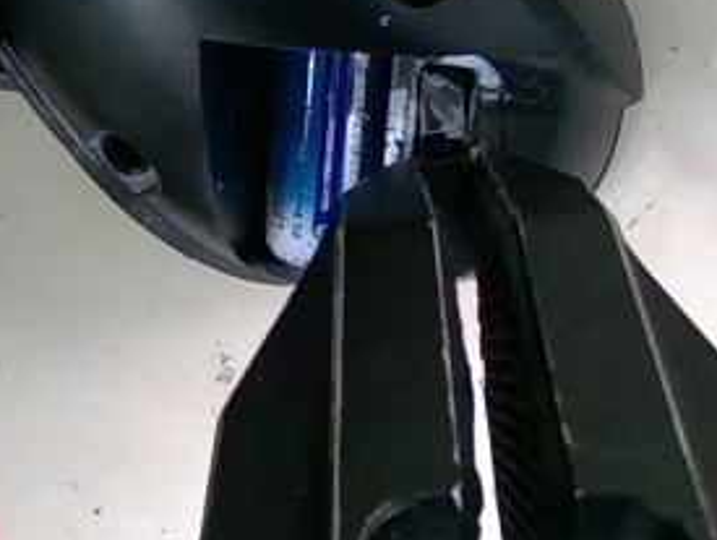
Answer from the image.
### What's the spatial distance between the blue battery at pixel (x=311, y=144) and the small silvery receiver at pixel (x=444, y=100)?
~0.6 inches.

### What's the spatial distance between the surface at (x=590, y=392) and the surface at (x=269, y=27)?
~2.0 inches.

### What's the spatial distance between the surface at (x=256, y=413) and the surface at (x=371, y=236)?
~0.8 inches.

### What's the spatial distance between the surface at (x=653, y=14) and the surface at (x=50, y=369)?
~4.2 inches.

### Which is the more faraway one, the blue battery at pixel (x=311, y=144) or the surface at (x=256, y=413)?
The blue battery at pixel (x=311, y=144).

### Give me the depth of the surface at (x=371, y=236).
~3.3 inches.

